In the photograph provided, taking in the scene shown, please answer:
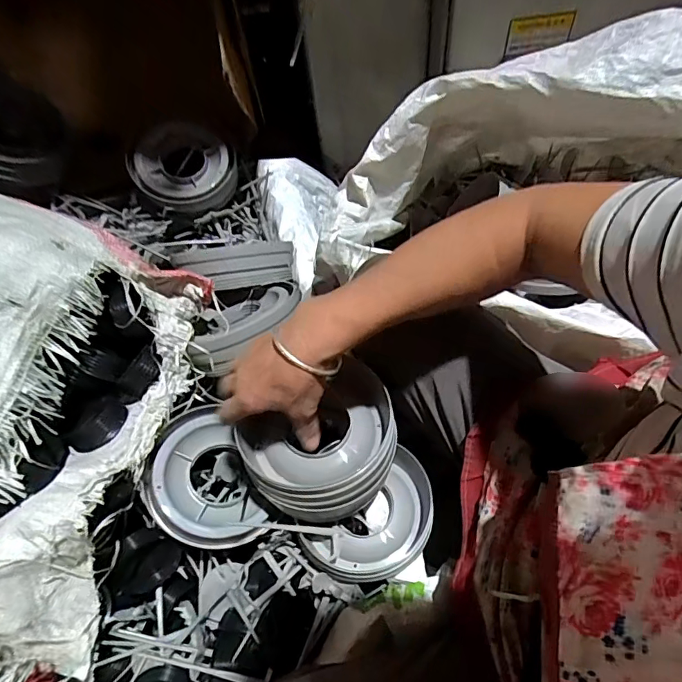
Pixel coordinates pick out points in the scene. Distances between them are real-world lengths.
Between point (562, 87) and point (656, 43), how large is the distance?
10.4 centimetres

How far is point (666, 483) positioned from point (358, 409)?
0.32 metres

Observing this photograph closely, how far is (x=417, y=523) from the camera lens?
1.791ft

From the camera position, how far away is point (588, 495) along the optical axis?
26.8 centimetres

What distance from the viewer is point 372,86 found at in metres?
1.19

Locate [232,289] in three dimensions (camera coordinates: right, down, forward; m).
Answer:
(-0.138, -0.062, 0.653)

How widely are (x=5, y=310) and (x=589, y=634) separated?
1.853ft

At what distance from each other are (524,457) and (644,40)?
1.610ft

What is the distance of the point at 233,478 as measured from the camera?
0.59 meters

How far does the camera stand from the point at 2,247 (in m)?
0.51

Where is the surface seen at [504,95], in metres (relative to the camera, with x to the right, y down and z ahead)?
(0.208, -0.301, 0.618)

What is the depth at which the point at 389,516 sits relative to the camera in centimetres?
55.2

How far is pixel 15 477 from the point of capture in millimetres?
462

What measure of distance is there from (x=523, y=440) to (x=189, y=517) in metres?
0.36

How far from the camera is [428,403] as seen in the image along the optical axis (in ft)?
1.61

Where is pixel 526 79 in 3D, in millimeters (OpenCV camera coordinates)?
(222, -303, 580)

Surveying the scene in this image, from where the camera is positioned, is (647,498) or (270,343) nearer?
(647,498)

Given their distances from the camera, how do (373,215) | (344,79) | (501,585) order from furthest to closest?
1. (344,79)
2. (373,215)
3. (501,585)

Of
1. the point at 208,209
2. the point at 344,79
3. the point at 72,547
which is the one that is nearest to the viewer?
the point at 72,547

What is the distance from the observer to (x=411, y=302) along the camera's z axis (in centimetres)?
37.6

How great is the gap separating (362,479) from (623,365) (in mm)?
317

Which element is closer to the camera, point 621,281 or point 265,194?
point 621,281

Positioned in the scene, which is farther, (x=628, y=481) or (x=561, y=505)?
(x=561, y=505)
